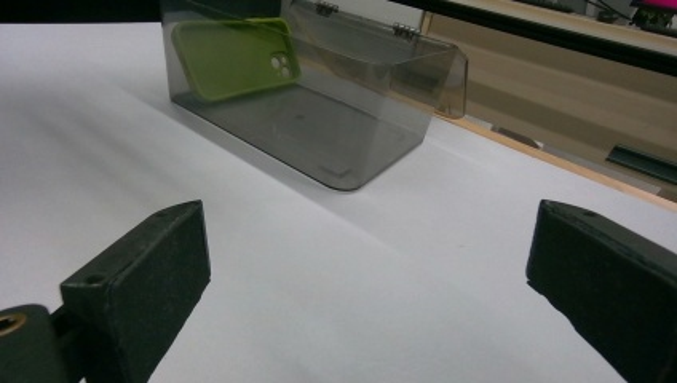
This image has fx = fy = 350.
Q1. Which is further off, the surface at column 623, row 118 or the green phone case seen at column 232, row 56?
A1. surface at column 623, row 118

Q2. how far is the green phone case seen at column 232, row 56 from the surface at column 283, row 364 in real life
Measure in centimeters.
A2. 22.5

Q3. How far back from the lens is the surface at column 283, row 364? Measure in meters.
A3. 0.151

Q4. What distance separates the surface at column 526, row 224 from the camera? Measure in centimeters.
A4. 27.9

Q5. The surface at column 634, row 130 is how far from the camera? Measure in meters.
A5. 1.129

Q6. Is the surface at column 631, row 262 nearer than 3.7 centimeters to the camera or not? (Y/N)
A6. N

